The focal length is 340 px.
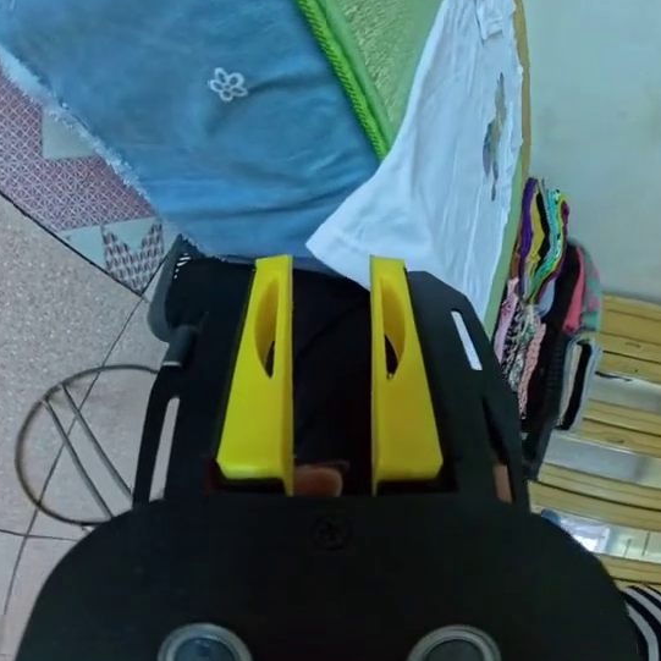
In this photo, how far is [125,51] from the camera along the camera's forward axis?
0.135 meters

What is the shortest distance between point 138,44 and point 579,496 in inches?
77.89

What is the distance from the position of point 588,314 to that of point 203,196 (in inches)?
61.52

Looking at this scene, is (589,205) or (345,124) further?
(589,205)

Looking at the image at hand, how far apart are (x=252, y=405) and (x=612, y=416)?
1915mm

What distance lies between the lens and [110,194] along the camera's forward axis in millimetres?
514

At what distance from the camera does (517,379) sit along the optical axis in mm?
921

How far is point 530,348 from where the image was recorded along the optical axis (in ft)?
3.046

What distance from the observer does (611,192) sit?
39.09 inches

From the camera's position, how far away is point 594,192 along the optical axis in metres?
1.038

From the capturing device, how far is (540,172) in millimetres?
1097

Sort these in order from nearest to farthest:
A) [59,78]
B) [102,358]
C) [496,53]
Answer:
[59,78]
[496,53]
[102,358]

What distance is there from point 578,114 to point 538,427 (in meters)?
1.136

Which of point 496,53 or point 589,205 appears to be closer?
point 496,53

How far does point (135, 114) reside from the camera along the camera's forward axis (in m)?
0.193

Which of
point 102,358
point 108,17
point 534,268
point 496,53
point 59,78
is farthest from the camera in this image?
point 534,268

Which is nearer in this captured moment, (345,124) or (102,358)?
(345,124)

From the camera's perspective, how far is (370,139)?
18.1cm

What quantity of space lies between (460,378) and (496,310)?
3.132 feet

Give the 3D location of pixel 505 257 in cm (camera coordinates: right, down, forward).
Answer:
(48.0, -18.7, 85.5)

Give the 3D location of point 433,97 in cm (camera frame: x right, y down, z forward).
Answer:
(8.5, -18.6, 22.9)

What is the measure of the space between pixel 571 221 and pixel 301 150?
5.100 feet

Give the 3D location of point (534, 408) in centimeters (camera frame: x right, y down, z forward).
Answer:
(77.6, 32.5, 118.3)
